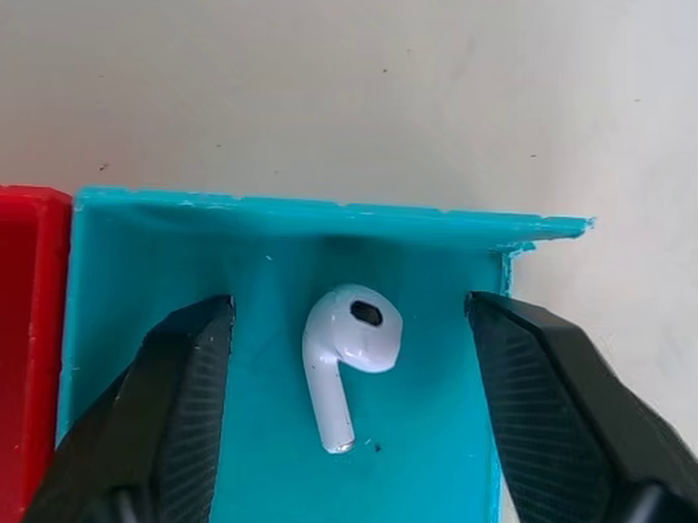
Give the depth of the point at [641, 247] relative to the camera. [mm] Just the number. 121
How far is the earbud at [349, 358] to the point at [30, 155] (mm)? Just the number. 74
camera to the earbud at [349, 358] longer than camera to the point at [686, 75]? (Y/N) N.
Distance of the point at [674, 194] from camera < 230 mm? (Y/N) Y.
